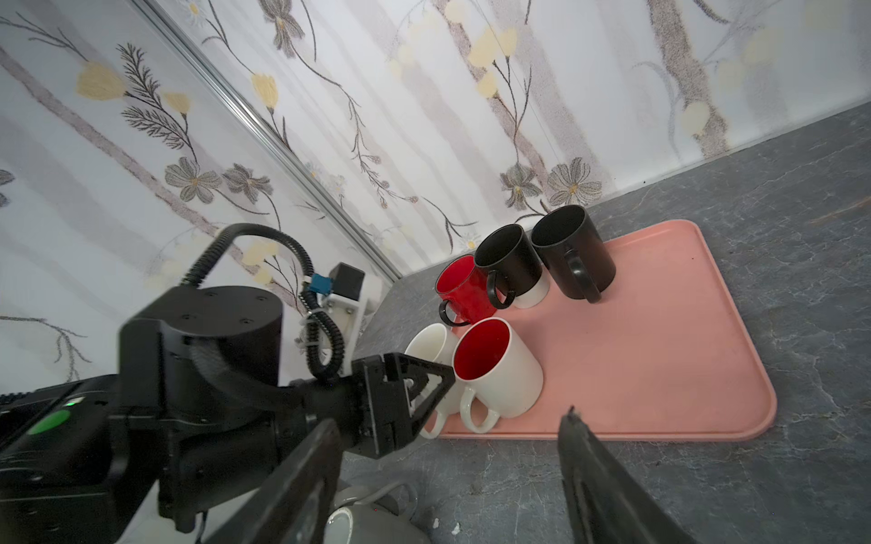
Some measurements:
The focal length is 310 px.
As seen from the camera, a string stretched from the gripper to the white mug near <497, 369> would run in which direction, right or left? Right.
If the red mug near <467, 303> and the white mug near <497, 369> were towed in a line straight toward the camera, would the white mug near <497, 369> be in front? Yes.
Would pulling the pink tray near <648, 357> to the right bring it closer to the centre of the photo? No.
